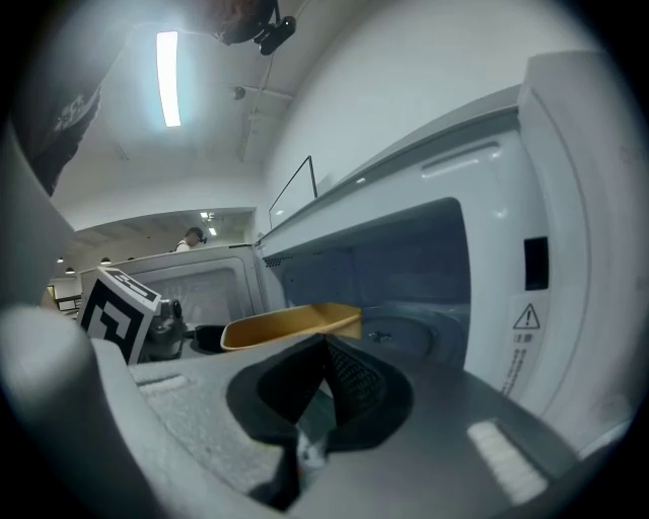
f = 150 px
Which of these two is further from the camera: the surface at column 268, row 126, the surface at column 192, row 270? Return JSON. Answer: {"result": "surface at column 268, row 126"}
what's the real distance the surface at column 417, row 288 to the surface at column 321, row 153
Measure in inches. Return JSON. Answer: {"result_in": 52.6}
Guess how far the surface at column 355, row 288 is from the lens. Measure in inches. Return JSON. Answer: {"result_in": 17.3}
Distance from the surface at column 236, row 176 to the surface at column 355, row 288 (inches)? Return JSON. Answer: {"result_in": 127.1}
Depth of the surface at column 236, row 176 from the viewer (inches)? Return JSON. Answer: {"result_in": 99.4}
